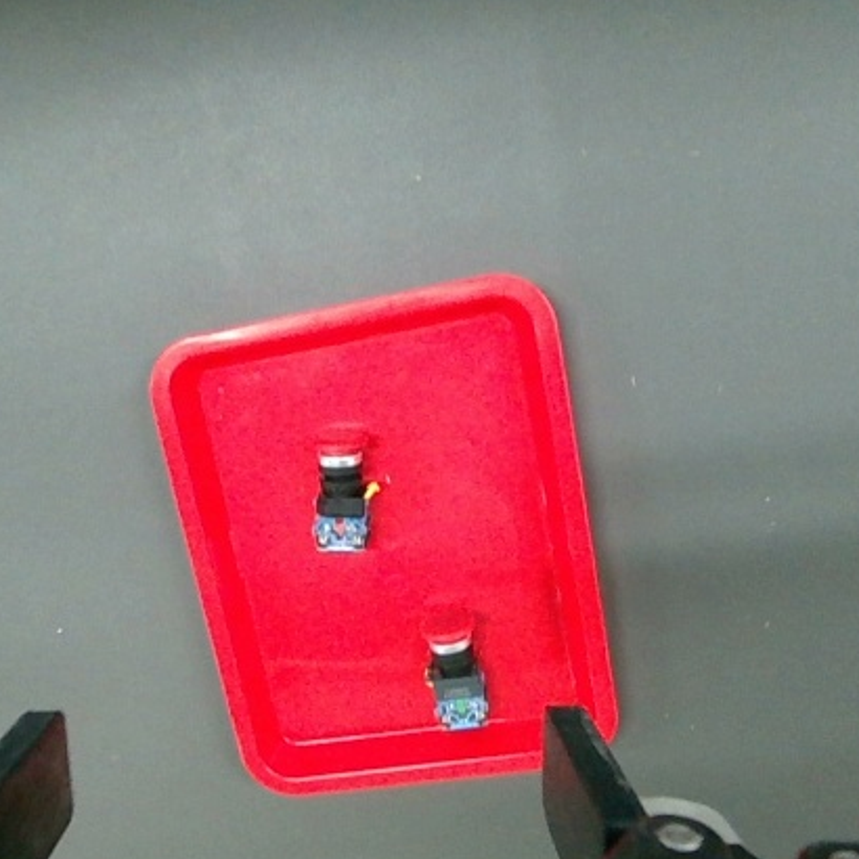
Operator: Given the gripper's current pointing direction, how far ahead of the fingertips is the red tray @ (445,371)? (in centimeters) Round it. Write numbers in words.
Robot: thirty-eight centimetres
Operator: left/right distance from the fingertips to the red tray
(in centimeters) Round it. Write numbers in words.
Robot: six centimetres right
Operator: Before grasping, in my camera's picture, do I need to go up or down to point straight at the red tray?
Robot: up
